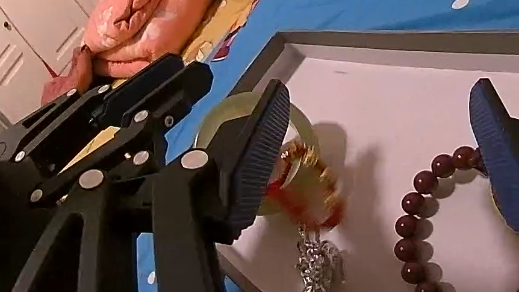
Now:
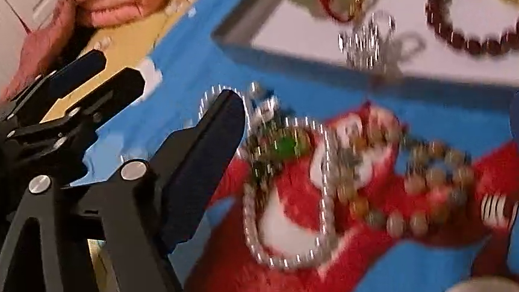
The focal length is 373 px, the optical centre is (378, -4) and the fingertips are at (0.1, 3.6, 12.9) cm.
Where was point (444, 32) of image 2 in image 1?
[414, 279]
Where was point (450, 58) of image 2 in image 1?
out of view
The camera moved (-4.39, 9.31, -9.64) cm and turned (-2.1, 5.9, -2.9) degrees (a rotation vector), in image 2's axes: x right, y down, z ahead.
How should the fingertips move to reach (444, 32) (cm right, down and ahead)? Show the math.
Same point in image 1: (414, 279)
Lens distortion: too large to triangulate
Depth ~ 22.6 cm
Right of the camera = (x - centre x) * depth / focal length = (444 - 378) * 22.6 / 373 = 4.0 cm
Down from the camera = (y - centre y) * depth / focal length = (32 - (-4)) * 22.6 / 373 = 2.2 cm
From the fingertips = (right, down, depth) - fingertips = (4.0, 2.2, 22.6) - (0.1, 3.6, 12.9) = (3.9, -1.4, 9.7) cm
Between the fingers? no
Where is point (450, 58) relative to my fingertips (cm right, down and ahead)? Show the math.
Same point in image 1: out of view, so can't triangulate
Depth ~ 21.9 cm
Right of the camera = (x - centre x) * depth / focal length = (450 - 378) * 21.9 / 373 = 4.2 cm
Down from the camera = (y - centre y) * depth / focal length = (58 - (-4)) * 21.9 / 373 = 3.6 cm
From the fingertips = (right, down, depth) - fingertips = (4.2, 3.6, 21.9) - (0.1, 3.6, 12.9) = (4.1, 0.0, 9.0) cm
Between the fingers? no
